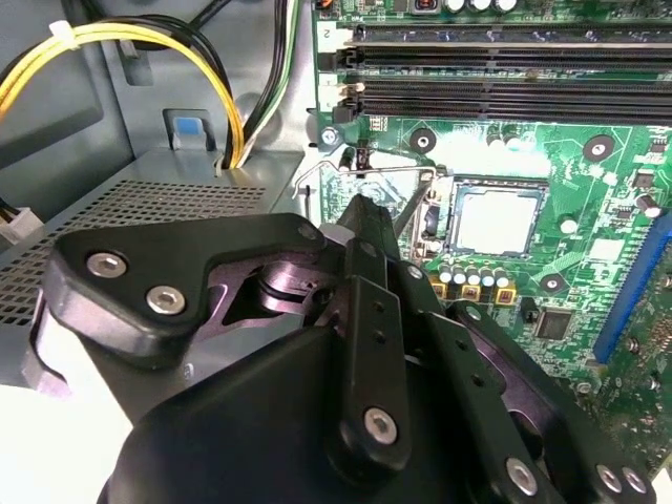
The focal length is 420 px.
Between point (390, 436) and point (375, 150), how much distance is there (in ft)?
0.51

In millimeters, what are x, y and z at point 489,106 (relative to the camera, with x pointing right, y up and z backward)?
(64, 60, -172)

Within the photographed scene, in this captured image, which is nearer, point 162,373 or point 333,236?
point 162,373

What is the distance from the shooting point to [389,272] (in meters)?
0.13

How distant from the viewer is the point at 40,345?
0.08 meters

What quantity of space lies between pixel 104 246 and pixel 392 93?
0.455 feet

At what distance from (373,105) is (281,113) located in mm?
49

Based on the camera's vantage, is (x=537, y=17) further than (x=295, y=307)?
Yes

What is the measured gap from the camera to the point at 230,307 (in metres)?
0.10

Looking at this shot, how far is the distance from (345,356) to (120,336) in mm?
38

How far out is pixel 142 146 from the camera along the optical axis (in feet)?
0.75

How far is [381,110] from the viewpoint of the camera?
18.0 cm

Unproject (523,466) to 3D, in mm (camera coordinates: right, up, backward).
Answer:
(31, -36, -67)

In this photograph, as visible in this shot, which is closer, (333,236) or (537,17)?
(333,236)

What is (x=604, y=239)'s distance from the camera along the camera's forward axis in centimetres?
20.3

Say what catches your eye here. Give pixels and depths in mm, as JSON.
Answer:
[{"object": "cpu", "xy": [495, 223], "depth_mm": 202}]

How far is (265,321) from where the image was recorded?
0.355ft

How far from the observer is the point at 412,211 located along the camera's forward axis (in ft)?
0.67
